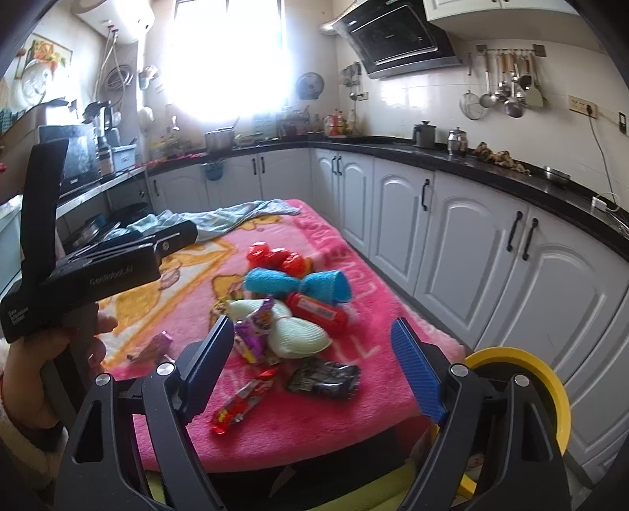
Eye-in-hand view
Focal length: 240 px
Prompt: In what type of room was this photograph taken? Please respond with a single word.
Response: Kitchen

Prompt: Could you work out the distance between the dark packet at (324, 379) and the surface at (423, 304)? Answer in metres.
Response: 0.91

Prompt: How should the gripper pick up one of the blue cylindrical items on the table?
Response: Gently, across its curved sides.

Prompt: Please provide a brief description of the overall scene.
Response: A hand-held gripper with black jaws extends over a table draped with a bright pink patterned blanket, on which wrapped sweets and small blue, red and pale green items are gathered. Behind it, white cabinets with a dark countertop run along the walls beneath a bright window. Metal utensils hang from a rail on the right, and a yellow bin stands beside the table.

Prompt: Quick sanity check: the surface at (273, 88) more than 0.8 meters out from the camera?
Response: yep

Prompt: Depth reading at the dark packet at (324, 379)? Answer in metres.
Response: 0.24

